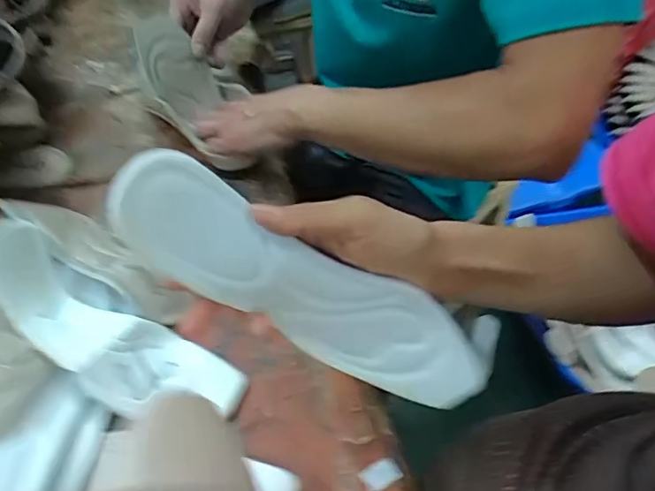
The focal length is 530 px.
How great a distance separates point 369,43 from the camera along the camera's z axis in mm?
552

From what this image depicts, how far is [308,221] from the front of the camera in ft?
0.903

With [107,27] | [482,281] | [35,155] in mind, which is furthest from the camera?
[107,27]

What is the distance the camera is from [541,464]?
1.398ft

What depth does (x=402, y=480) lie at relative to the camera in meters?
0.370

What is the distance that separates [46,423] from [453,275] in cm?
28.1

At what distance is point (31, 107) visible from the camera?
0.561m

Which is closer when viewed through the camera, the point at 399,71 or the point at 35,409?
the point at 35,409

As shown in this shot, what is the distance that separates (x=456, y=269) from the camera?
0.316 metres

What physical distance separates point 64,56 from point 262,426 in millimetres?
676

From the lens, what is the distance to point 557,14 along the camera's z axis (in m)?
0.365

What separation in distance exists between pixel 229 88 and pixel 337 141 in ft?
0.736

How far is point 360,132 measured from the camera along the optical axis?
46.3 cm

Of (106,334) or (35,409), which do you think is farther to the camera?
(106,334)

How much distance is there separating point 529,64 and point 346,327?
234mm

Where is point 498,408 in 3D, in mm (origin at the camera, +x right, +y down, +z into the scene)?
(432, 411, 1339)

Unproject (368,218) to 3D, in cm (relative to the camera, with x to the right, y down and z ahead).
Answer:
(2.2, -1.4, 28.4)

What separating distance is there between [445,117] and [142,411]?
0.312 meters

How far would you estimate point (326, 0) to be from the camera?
28.73 inches

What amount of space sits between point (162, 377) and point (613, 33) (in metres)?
0.410

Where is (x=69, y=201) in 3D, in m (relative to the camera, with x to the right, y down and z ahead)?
(-0.279, -0.047, 0.576)

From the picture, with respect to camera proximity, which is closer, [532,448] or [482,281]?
[482,281]

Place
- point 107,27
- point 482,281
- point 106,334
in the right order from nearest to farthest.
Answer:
point 482,281 → point 106,334 → point 107,27
